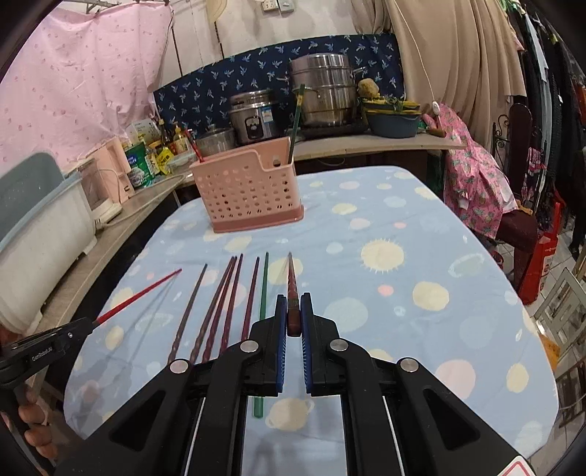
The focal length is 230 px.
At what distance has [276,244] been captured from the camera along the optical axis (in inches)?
14.48

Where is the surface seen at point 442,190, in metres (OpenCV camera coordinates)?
(0.658, -0.247, 0.830)

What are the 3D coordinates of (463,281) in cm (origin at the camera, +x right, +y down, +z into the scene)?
(21.5, 4.5, 22.7)

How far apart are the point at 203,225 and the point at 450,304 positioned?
0.487 meters

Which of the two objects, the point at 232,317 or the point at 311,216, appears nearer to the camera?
the point at 232,317

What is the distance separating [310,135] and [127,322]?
877 millimetres

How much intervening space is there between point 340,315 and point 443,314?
0.391ft

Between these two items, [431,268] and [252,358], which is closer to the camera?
[252,358]

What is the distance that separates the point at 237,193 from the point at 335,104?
0.654m

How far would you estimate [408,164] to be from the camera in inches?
31.80

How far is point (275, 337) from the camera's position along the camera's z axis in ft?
0.270

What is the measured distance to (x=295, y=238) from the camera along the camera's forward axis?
0.371m

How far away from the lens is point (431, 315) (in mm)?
207

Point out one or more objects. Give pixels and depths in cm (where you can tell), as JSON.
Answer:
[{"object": "green chopstick", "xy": [296, 121]}, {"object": "blue spotted cloth", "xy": [402, 292], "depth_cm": 24.2}, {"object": "back counter", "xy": [378, 143], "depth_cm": 69.6}, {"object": "basket", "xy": [249, 190], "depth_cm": 38.5}, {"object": "dark brown chopstick", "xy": [291, 281]}]

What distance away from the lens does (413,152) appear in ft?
2.543

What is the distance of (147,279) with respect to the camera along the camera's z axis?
36.2 cm

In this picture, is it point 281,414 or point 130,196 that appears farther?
point 130,196

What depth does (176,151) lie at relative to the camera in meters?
1.009
